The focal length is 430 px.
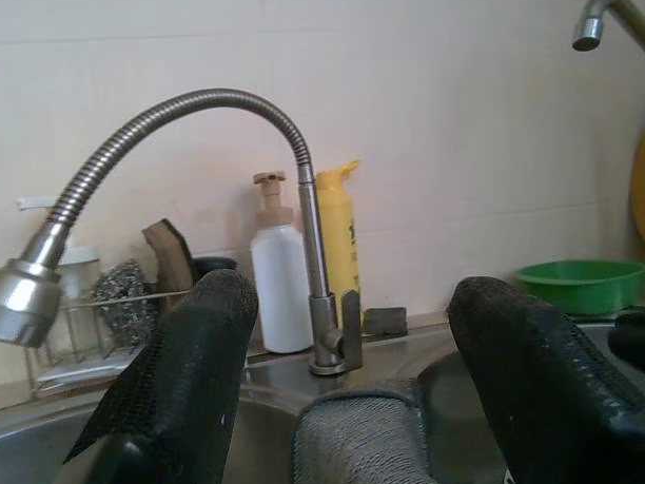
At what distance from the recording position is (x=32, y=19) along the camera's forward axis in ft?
1.466

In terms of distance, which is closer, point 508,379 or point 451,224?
point 508,379

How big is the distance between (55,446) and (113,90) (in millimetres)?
355

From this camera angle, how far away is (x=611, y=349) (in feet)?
0.676

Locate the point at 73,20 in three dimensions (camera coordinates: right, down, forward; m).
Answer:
(-0.262, -0.233, 0.454)

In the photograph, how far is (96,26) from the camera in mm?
459

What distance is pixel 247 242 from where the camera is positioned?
1.639 ft

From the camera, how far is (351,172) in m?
0.517

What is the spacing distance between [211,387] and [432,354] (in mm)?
397

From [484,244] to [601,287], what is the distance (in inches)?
5.93

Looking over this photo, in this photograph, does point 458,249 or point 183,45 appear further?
point 458,249

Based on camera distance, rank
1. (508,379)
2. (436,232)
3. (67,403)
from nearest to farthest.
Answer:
(508,379)
(67,403)
(436,232)

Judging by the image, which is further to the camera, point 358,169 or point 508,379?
point 358,169

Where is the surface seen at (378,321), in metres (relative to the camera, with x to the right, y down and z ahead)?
(0.066, 0.093, 0.504)

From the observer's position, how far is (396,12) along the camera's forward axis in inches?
20.63

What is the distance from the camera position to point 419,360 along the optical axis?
16.47 inches

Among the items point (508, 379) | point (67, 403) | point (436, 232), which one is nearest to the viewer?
point (508, 379)

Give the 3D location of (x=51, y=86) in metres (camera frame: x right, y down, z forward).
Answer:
(-0.285, -0.163, 0.453)

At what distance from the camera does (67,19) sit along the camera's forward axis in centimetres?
45.3

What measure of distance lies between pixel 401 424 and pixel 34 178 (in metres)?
0.435

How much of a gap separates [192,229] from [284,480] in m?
0.277

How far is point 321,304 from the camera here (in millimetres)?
408
